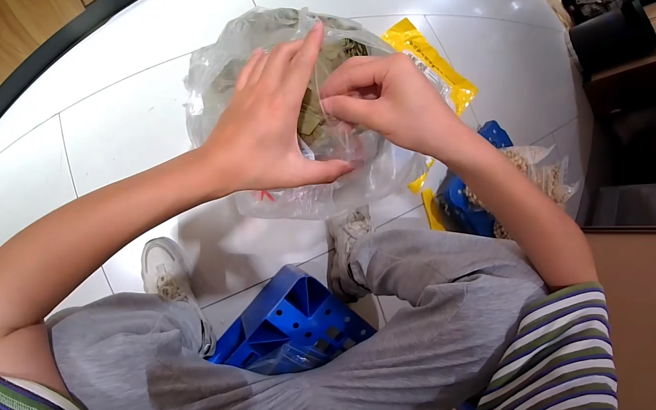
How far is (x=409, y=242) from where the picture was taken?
0.491 meters

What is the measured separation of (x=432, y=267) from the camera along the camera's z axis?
396 millimetres

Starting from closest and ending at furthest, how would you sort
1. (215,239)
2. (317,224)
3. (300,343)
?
1. (300,343)
2. (215,239)
3. (317,224)

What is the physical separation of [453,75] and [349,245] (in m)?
0.651

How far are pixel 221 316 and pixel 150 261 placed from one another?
21.1 cm

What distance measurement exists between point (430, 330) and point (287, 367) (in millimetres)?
320

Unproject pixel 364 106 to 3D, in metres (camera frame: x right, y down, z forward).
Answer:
(0.030, -0.080, 0.237)

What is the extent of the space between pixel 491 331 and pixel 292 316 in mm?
371

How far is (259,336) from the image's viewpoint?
20.40 inches

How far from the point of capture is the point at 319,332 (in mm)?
560

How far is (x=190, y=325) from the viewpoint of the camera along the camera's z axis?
0.458 meters

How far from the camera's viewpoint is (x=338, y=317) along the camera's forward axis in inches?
22.41

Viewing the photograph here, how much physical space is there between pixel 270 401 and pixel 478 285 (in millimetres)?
294

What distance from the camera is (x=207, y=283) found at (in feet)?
2.042

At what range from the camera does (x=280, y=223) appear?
0.690 metres

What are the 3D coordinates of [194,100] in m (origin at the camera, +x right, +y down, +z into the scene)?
(-0.142, -0.115, 0.290)

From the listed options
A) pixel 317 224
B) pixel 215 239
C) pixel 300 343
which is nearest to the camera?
pixel 300 343

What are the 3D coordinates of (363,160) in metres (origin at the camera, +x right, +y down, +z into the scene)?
(0.069, -0.087, 0.580)

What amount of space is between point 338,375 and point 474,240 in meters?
0.274

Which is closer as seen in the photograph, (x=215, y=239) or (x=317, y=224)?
(x=215, y=239)

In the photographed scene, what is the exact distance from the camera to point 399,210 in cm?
79.6
